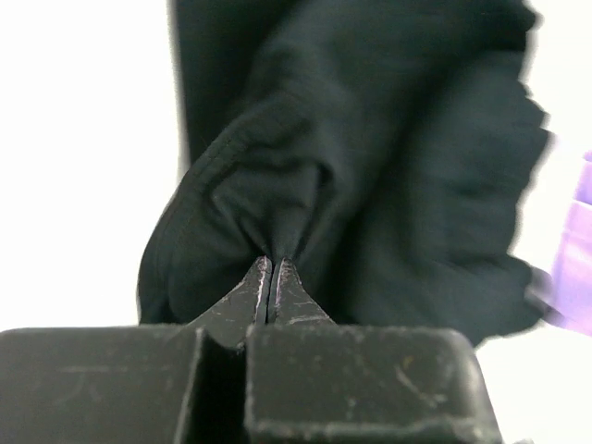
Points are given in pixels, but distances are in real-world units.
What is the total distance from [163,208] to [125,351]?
5.61 inches

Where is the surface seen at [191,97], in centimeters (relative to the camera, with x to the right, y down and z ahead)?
(-4.6, -6.0, 17.0)

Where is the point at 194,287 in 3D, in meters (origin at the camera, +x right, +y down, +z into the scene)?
(-0.042, 0.027, 0.160)

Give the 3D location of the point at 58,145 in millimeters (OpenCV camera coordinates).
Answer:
(-89, -31, 139)

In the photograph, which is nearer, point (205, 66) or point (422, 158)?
point (205, 66)

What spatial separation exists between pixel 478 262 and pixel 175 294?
8.46 inches

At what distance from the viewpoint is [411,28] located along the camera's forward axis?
0.226m

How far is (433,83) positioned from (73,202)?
22.0cm

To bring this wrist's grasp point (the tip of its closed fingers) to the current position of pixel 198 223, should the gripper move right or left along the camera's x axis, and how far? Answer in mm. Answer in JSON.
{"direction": "left", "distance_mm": 34}

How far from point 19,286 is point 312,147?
13.9cm

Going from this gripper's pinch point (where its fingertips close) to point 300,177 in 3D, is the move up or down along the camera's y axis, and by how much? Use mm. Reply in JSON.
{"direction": "up", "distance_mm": 41}

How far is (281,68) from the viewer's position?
18.0 cm

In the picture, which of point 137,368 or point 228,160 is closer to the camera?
point 137,368

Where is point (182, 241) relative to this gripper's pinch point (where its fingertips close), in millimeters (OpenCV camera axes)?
(-41, -10, 10)

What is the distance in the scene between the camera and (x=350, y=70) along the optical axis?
0.698 ft

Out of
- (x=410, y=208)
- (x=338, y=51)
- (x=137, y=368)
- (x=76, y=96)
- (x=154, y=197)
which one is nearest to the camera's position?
(x=137, y=368)

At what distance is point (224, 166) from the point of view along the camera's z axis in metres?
0.166

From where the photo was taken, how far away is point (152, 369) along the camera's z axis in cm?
3.2

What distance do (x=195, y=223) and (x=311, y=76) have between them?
96mm

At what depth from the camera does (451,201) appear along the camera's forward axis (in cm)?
24.4

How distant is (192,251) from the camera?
6.28 inches

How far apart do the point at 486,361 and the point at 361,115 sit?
352 millimetres

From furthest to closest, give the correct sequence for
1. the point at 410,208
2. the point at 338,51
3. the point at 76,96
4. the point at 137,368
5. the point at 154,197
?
the point at 410,208
the point at 338,51
the point at 154,197
the point at 76,96
the point at 137,368

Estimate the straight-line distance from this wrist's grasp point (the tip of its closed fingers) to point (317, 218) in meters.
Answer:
0.053

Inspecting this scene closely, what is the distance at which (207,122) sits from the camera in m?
0.176

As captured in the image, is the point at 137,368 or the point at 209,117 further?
the point at 209,117

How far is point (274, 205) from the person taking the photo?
168 millimetres
